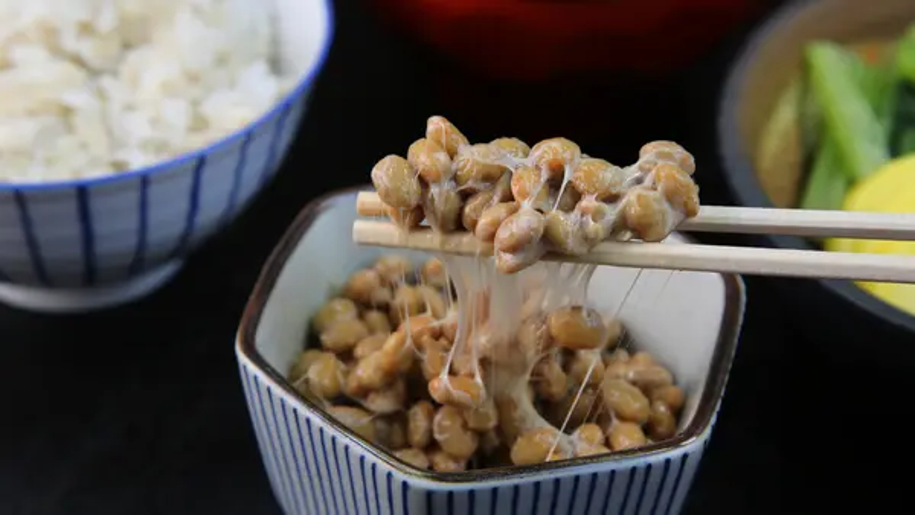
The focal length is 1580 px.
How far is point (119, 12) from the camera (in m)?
0.419
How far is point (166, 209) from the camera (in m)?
0.378
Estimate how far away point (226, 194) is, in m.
0.391
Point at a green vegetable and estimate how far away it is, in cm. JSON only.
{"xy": [847, 110], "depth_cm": 45.1}
